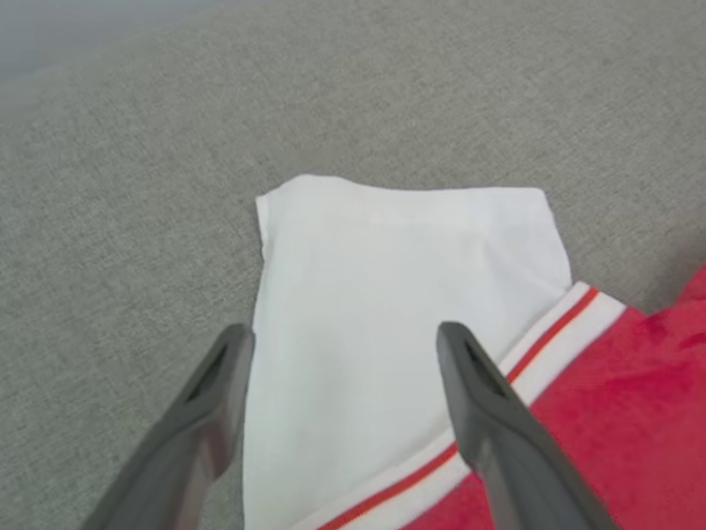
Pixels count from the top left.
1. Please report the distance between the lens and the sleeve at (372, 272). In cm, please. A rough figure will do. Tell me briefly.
Close to 17 centimetres.
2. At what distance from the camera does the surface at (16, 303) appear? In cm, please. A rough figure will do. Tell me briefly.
Somewhere near 15 centimetres.
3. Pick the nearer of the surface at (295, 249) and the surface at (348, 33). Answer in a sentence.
The surface at (295, 249) is nearer the lens.
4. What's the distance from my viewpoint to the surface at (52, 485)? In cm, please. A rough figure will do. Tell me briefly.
13 centimetres from the camera.
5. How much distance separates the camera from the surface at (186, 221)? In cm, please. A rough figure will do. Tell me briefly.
17 centimetres from the camera.
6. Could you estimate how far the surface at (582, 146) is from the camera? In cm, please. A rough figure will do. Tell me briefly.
Approximately 22 centimetres.
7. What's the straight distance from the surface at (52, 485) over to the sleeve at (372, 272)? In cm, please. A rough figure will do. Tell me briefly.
12 centimetres or so.
